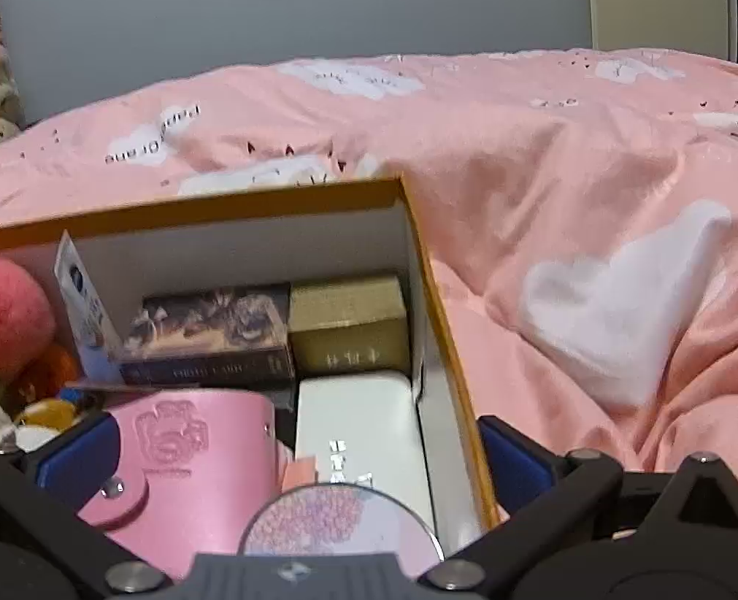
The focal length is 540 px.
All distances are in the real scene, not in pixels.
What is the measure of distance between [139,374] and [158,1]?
2004mm

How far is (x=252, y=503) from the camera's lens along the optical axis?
0.192 m

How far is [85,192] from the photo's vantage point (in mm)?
595

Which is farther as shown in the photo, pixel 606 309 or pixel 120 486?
pixel 606 309

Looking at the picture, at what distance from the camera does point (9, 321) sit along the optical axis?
0.825 feet

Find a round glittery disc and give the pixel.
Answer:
(343,520)

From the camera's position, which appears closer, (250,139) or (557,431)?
(557,431)

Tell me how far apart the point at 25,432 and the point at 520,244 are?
0.310 meters

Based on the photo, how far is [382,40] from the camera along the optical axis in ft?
6.285

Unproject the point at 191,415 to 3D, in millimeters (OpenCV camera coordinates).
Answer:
(-75, 50, 220)

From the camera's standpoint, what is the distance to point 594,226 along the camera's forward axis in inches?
12.43

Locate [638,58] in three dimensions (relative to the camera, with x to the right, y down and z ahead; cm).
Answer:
(64.0, -54.5, 106.2)

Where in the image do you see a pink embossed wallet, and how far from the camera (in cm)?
(190,447), 20.7 cm

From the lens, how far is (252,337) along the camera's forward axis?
263 millimetres

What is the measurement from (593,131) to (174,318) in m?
0.298

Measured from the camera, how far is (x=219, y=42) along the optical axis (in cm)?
185.8

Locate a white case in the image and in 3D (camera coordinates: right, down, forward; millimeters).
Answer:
(358, 418), at (-5, 56, 255)

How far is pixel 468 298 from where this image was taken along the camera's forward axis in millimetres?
383

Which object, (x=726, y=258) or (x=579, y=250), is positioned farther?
(x=579, y=250)

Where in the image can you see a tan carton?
(350, 322)

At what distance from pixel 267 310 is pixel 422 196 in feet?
0.572
